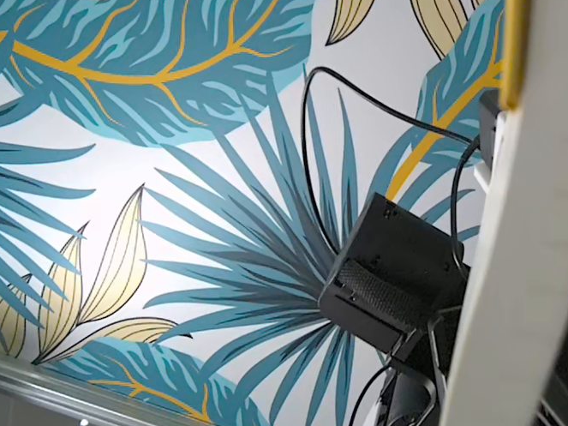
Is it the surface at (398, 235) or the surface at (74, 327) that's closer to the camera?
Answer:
the surface at (398, 235)
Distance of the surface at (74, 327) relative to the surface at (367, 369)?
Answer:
around 39.2 centimeters
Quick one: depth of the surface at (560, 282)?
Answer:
around 5.7 centimeters
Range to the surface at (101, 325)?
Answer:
around 86.9 centimeters
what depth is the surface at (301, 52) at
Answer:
around 66.2 centimeters
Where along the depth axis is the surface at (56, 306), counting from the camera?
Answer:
around 87.8 centimeters
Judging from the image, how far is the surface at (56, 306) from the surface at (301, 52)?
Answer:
around 46.4 centimeters
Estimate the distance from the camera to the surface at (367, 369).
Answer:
around 77.2 centimeters
